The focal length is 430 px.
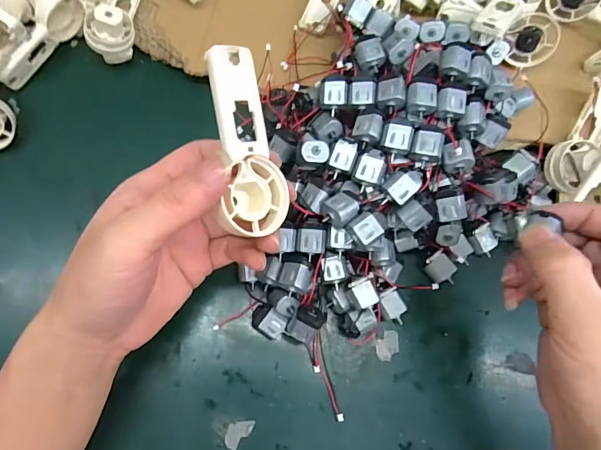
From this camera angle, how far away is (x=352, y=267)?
31.7 cm

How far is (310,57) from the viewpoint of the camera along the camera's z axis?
0.373m

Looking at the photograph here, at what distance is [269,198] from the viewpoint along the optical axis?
22.1cm

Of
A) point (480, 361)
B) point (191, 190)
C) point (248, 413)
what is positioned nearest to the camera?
point (191, 190)

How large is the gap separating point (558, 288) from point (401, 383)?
139 millimetres

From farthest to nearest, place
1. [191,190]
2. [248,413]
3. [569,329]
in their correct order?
[248,413]
[569,329]
[191,190]

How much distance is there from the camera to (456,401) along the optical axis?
0.323 metres

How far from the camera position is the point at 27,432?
7.80 inches

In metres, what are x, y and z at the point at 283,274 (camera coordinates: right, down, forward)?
(-0.013, 0.034, 0.291)

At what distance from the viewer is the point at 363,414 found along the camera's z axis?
12.13 inches

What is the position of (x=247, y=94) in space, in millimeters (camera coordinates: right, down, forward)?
(-27, -65, 209)

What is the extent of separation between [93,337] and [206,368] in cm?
11.6

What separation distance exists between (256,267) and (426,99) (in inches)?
6.66

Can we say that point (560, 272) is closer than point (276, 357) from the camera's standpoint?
Yes

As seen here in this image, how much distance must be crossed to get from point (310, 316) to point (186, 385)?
0.103 metres

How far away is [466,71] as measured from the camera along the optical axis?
309 mm

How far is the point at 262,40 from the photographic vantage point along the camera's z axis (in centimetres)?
37.7

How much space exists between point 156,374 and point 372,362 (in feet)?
0.516

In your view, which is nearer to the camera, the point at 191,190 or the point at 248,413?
the point at 191,190

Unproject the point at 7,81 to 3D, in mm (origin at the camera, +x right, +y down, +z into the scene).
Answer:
(-242, -119, 323)

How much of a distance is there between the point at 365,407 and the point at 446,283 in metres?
0.109

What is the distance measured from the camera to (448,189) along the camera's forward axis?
0.296 meters
